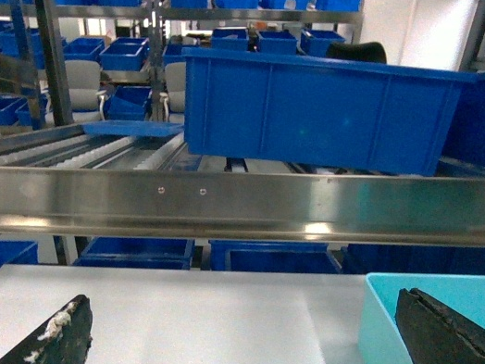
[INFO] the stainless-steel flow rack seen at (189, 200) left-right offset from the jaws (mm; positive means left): +41
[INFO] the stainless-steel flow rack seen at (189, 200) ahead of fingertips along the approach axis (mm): 369
